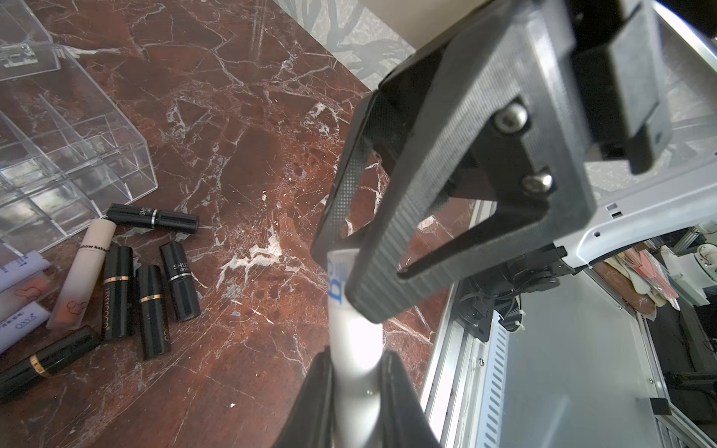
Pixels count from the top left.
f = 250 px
Can you measure the surface at (201, 409) to the surface at (555, 98)?
[A] 0.151m
[B] 0.310m
B
From this vantage point, how far off is the surface at (650, 150)?
[A] 0.147m
[B] 0.073m
[C] 0.103m
[D] 0.051m
B
Quick one: depth of the surface at (582, 195)?
[A] 0.071m
[B] 0.107m
[C] 0.162m
[D] 0.047m
A
What's the camera depth reading for the surface at (201, 409)?
[A] 0.064m
[B] 0.034m
[C] 0.224m
[D] 0.119m
C
Say which is more distant from the camera: the surface at (291, 204) or the surface at (516, 232).
[A] the surface at (516, 232)
[B] the surface at (291, 204)
B
